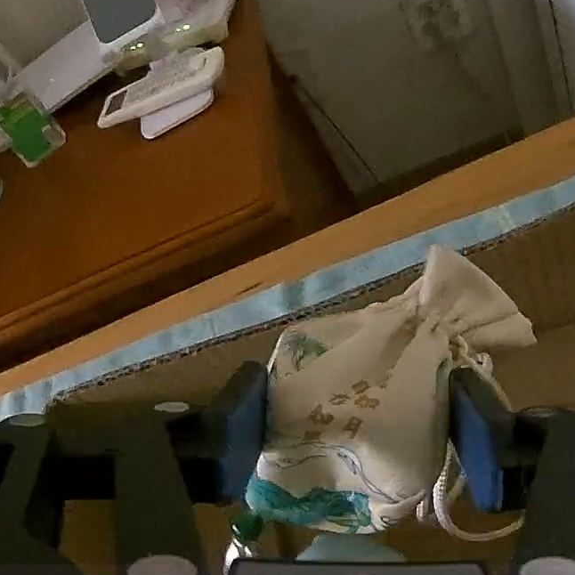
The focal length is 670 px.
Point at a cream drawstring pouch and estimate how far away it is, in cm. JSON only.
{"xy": [355, 447], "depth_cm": 13.0}
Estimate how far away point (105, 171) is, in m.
0.56
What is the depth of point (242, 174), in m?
0.49
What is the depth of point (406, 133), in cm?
96.8
